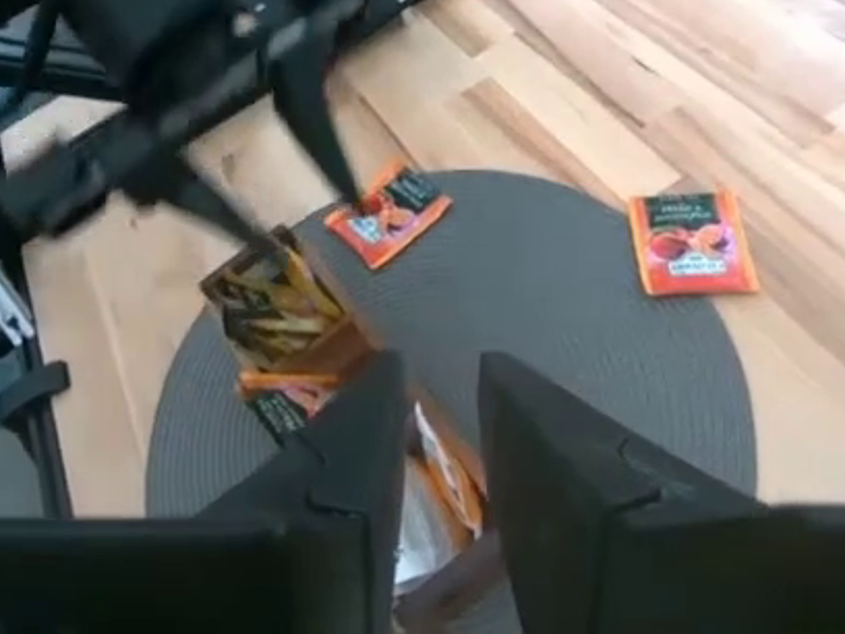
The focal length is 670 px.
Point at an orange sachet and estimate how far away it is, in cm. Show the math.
Location: (688, 237)
Endpoints: (634, 248), (745, 240)
Apparent size = √((745 - 634)² + (248 - 240)²) = 111 px
Physical size ≈ 6.6 cm
Distance = focal length × physical size / apparent size = 670 × 6.6 / 111 = 39.8 cm
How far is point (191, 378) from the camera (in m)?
0.477
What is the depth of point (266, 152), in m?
0.582
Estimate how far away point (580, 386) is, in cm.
39.3
